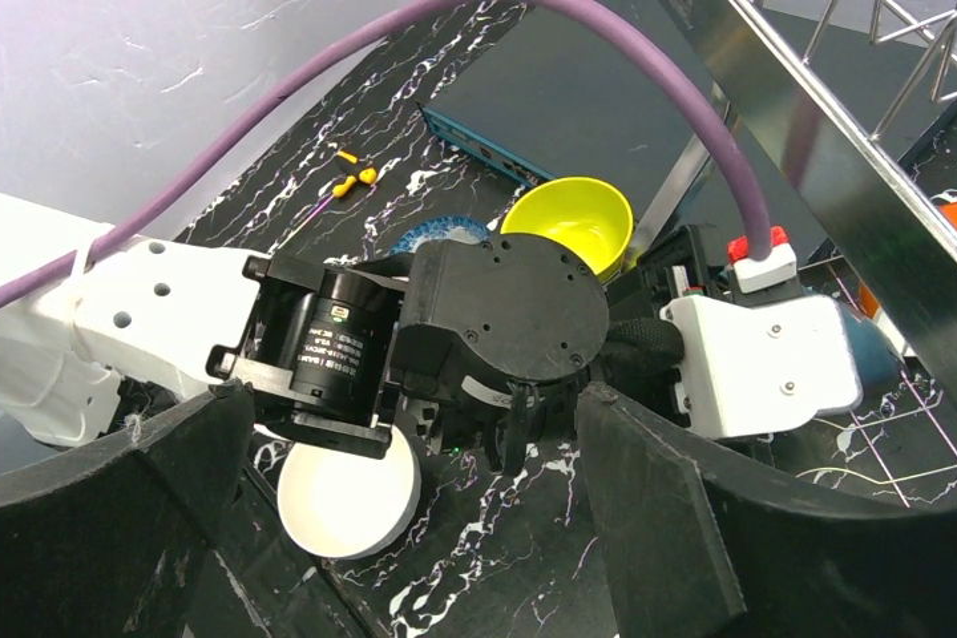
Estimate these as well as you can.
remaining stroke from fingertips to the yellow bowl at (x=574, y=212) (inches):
13
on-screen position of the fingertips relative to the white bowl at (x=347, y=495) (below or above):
above
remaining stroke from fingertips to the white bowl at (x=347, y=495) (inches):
5
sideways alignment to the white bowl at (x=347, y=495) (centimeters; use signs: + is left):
7
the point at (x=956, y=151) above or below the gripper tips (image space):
above
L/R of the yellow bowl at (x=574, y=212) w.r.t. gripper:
right
